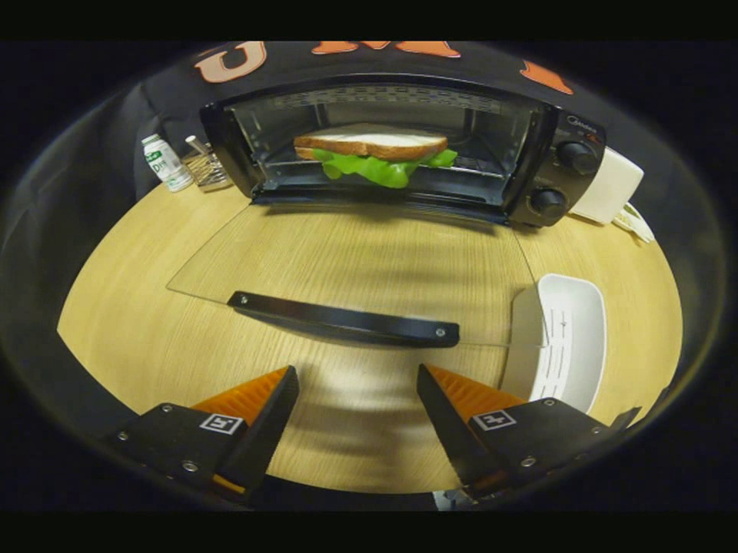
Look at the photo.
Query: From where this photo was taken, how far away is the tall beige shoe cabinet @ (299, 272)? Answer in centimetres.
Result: no tall beige shoe cabinet in view
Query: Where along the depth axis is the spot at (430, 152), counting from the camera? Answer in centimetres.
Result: ~18.6 centimeters
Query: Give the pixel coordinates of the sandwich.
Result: (373, 152)
